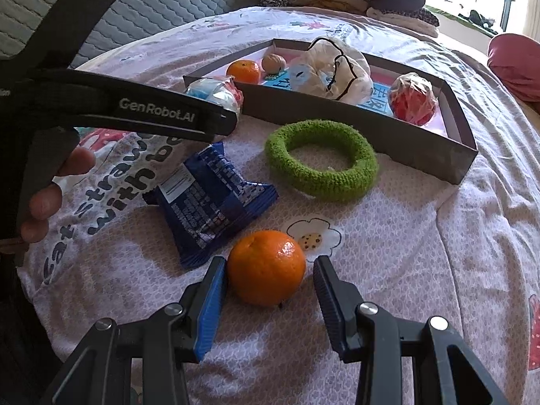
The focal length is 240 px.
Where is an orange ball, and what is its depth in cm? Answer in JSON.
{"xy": [267, 261], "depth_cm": 10.3}
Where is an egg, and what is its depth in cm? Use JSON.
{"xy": [274, 63], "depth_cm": 28.8}
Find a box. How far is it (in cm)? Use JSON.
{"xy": [441, 149], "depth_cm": 15.9}
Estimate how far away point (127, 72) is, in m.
0.347
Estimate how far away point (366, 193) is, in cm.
14.9
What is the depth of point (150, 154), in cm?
19.0
